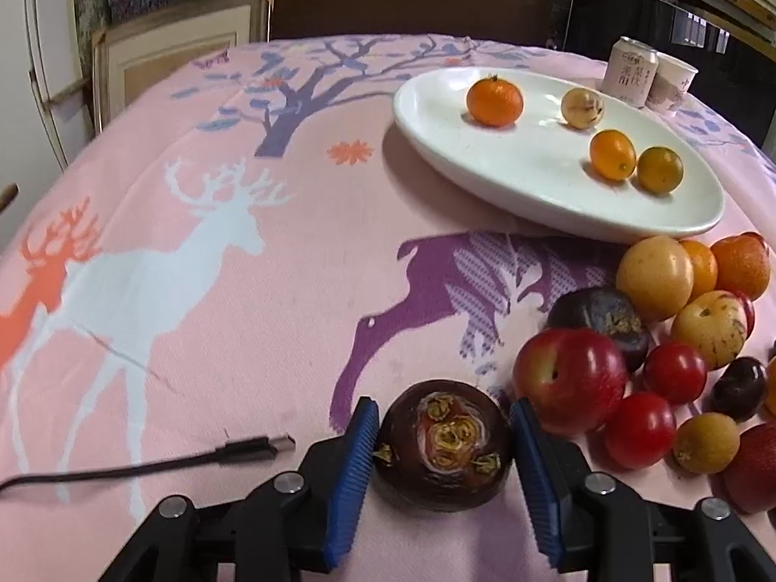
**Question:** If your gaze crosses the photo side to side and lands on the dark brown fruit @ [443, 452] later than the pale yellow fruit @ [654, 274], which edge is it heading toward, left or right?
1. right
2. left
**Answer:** 2

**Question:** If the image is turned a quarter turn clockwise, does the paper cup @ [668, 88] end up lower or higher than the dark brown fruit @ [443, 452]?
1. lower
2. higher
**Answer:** 1

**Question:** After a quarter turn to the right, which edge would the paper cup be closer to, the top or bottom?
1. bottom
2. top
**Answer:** 1

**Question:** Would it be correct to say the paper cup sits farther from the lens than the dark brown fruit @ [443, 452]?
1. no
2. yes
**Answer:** 2

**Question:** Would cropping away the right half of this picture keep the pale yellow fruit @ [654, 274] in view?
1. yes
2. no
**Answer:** 2

